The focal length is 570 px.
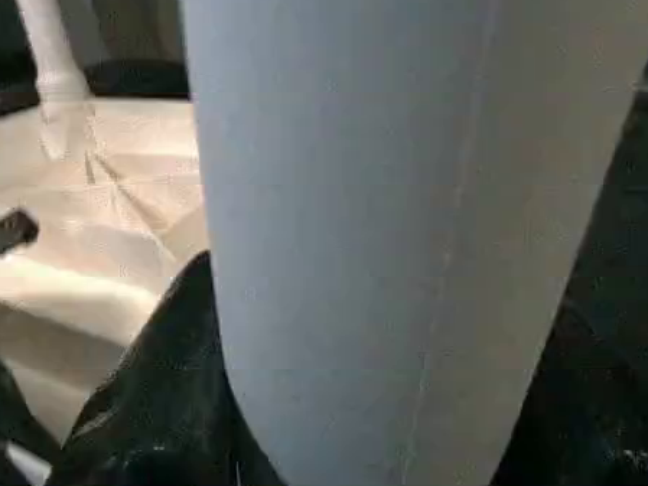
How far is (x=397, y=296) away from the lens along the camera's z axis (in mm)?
55

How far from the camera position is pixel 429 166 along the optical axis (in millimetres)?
48

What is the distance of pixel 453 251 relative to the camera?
52 millimetres

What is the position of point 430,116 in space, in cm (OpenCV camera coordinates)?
(0.8, -1.0, 4.6)

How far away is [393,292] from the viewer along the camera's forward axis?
2.14 inches

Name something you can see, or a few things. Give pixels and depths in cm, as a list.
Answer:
- leg [430, 172]: 4.8 cm

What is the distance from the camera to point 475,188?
0.049 m

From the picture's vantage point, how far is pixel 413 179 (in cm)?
4.8

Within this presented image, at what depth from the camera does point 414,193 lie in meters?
0.049

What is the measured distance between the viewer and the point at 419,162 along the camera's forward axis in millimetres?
48

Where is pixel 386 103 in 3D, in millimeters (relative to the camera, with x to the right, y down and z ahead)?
(5, -11, 45)
